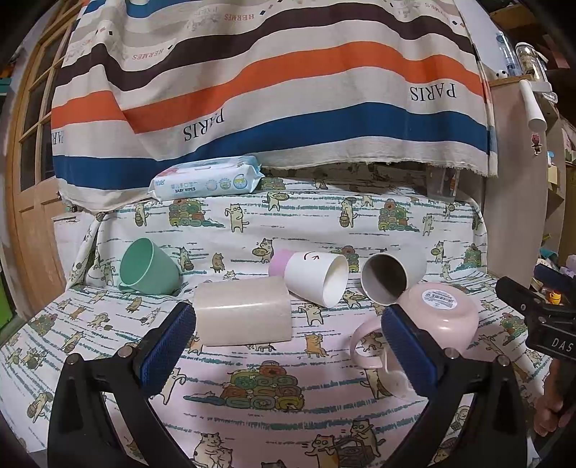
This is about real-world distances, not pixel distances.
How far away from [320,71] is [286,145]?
0.169 m

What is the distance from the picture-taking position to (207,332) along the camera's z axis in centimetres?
21.4

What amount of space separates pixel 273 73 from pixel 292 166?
0.664 feet

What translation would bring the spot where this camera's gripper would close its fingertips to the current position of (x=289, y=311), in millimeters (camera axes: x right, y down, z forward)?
(3, 38, 89)

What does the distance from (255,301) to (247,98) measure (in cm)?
38.1

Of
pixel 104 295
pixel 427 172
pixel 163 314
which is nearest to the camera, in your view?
pixel 163 314

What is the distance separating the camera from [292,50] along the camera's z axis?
0.315 metres

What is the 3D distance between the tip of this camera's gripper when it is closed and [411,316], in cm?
10.0

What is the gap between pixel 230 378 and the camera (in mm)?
183

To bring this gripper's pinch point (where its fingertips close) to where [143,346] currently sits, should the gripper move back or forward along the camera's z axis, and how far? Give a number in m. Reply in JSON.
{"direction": "back", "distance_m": 0.065}

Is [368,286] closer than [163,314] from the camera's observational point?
No

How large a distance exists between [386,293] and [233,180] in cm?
31.7

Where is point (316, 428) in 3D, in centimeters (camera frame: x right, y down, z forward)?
(2.5, 15.2, 13.0)

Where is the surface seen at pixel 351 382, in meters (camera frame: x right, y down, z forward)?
(0.063, 0.138, 0.177)

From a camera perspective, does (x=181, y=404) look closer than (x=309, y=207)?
Yes

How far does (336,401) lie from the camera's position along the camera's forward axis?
157 mm

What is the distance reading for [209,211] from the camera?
1.223ft

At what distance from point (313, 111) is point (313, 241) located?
249mm

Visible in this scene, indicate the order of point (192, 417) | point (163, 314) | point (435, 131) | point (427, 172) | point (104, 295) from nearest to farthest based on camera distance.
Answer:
point (192, 417), point (163, 314), point (104, 295), point (435, 131), point (427, 172)

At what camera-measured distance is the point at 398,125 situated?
334 mm

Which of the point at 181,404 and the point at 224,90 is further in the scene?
the point at 224,90

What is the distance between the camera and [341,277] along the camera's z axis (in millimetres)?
340

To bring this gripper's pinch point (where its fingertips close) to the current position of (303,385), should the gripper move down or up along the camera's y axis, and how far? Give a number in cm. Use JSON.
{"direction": "down", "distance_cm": 10.3}

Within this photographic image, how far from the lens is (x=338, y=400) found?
157 millimetres

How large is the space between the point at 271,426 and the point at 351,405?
0.235 feet

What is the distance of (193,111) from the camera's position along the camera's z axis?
38.3cm

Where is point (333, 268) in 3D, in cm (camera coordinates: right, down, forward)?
(7.2, 4.3, 33.9)
